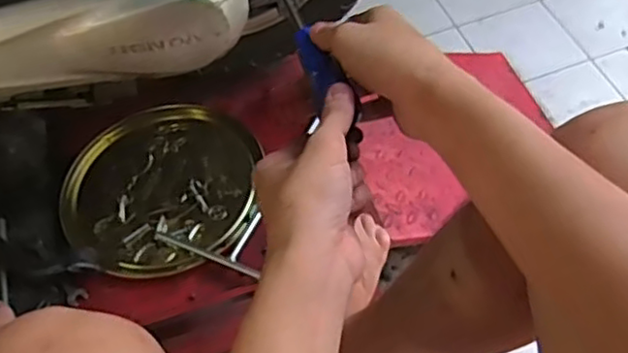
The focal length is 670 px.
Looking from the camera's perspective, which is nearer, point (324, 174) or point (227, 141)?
point (324, 174)

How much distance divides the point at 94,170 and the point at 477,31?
89.6 cm

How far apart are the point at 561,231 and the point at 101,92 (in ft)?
1.89

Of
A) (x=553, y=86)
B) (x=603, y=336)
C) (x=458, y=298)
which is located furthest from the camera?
(x=553, y=86)

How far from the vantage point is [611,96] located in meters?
1.28

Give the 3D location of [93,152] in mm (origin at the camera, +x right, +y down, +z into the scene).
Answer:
(-297, -32, 899)

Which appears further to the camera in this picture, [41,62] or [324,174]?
[41,62]

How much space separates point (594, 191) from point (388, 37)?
146mm

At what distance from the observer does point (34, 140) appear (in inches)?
37.43

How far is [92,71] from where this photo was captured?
0.65m

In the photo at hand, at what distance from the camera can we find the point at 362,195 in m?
0.42

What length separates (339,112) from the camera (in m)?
0.41

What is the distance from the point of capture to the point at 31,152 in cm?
93.8

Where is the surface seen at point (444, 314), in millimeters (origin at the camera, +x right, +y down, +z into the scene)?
(104, 110, 533)

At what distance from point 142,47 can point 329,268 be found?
0.38m

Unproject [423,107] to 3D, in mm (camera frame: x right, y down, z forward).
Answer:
(65, -41, 396)

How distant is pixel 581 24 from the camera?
141.5cm

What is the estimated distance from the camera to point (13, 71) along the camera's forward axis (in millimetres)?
636

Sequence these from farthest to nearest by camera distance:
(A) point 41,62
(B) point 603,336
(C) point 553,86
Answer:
1. (C) point 553,86
2. (A) point 41,62
3. (B) point 603,336

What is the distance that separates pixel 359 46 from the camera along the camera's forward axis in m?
0.41

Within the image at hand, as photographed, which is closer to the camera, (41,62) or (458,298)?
(458,298)

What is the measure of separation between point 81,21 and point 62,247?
32.6 cm

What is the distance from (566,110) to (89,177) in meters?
0.89
